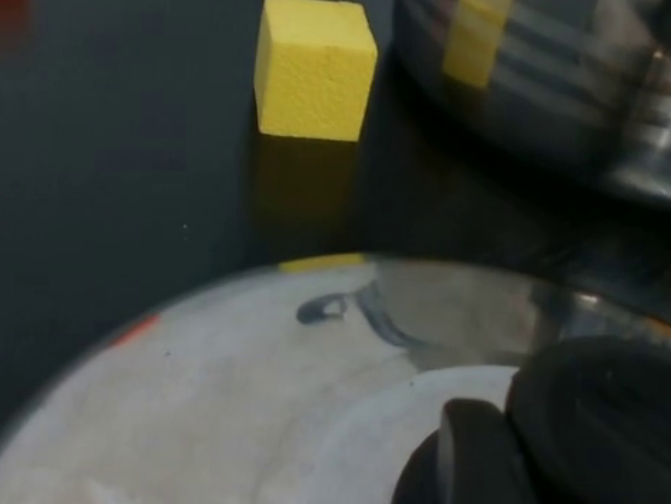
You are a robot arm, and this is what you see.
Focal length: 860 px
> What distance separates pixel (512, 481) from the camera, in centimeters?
Pixel (512, 481) sits about 9.0 cm away.
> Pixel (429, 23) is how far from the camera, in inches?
Around 13.4 in.
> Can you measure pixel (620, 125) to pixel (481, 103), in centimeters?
5.3 cm or so.
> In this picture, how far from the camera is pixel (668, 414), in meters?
It's roughly 0.109 m from the lens.
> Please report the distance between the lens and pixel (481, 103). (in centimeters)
Its depth is about 33.2 cm.
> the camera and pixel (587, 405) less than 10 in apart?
yes
